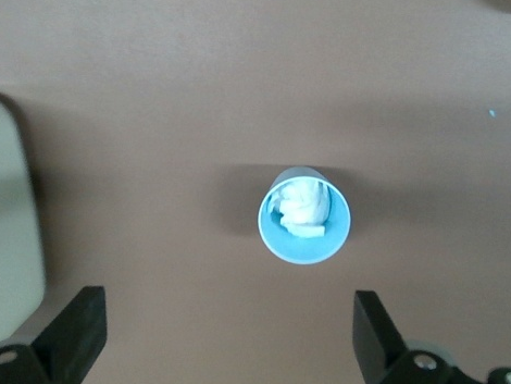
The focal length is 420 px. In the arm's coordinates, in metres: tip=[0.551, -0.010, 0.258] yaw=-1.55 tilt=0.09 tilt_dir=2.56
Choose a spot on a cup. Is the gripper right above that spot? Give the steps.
Cup: pixel (300, 251)
Going straight down, the gripper lands at: (260, 171)
Error right in the picture ≈ 0.037 m
Error up in the picture ≈ -0.061 m
Picture right, in the arm's axes = (cos(yaw), sin(yaw)) = (cos(-1.55), sin(-1.55)) = (0.021, -1.000)
Picture up, in the arm's axes = (-sin(yaw), cos(yaw)) = (1.000, 0.021)
Move = error right * picture right + error up * picture up = 0.037 * (0.021, -1.000) + (-0.061) * (1.000, 0.021) = (-0.060, -0.038) m
New position = tip + move = (0.551, -0.010) + (-0.060, -0.038) = (0.491, -0.048) m
Length of the move = sqrt((-0.060)^2 + (-0.038)^2) = 0.071 m
Lined up (within 0.02 m)? 0.071 >= 0.02, so no
